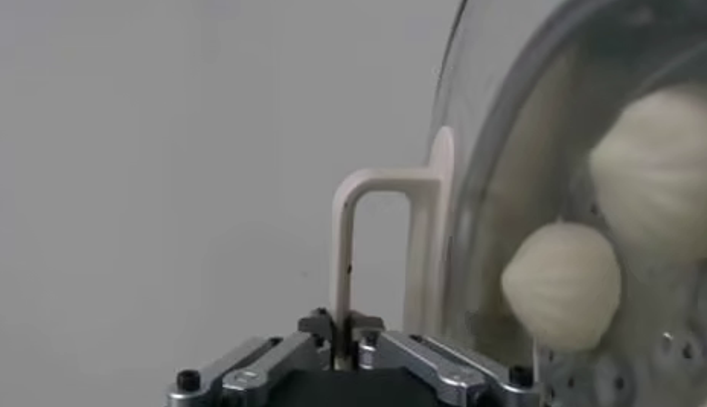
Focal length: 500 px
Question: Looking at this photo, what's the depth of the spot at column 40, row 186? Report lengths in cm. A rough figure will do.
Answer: 50 centimeters

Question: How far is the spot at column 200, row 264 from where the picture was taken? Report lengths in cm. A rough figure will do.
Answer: 52 centimeters

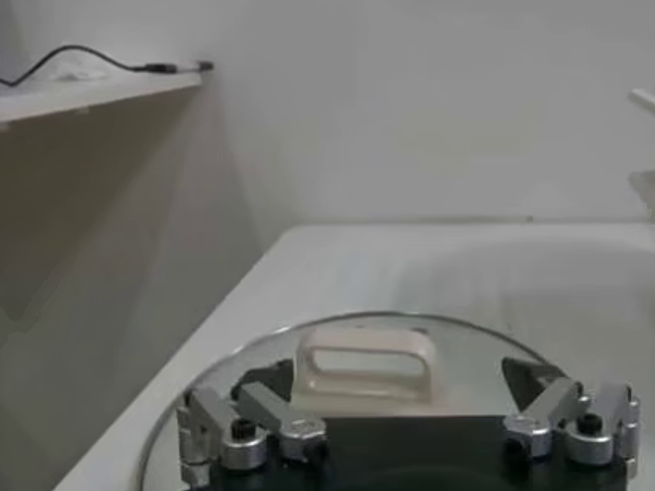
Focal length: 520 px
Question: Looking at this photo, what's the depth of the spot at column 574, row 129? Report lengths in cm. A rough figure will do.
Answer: 60 centimeters

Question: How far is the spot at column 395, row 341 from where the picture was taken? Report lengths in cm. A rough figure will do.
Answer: 30 centimeters

